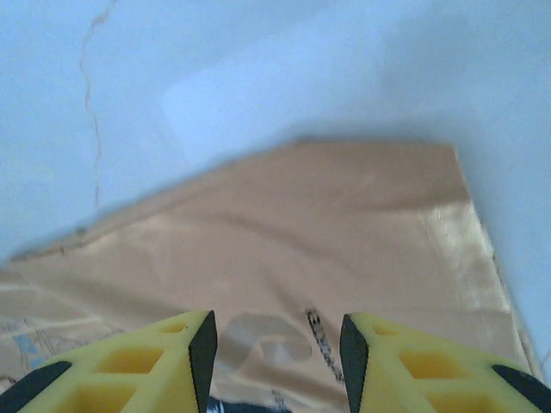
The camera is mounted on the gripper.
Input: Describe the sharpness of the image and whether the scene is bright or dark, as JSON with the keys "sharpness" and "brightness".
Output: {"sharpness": "somewhat soft", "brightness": "bright"}
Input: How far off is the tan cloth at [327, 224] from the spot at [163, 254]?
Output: ~10.8 centimeters
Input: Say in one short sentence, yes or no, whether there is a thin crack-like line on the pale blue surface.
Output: Yes, a thin crack-like line runs down the pale blue surface.
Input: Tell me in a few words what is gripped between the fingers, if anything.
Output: Nothing; the fingers are apart.
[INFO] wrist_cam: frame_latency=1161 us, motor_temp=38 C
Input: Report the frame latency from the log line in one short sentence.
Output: The frame latency is 1161 us.
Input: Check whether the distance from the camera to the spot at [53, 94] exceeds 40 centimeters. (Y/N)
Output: N.
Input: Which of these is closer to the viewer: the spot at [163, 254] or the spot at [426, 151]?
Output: Should be the spot at [426, 151].
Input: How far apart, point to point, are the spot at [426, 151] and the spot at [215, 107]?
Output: About 9.5 centimeters.
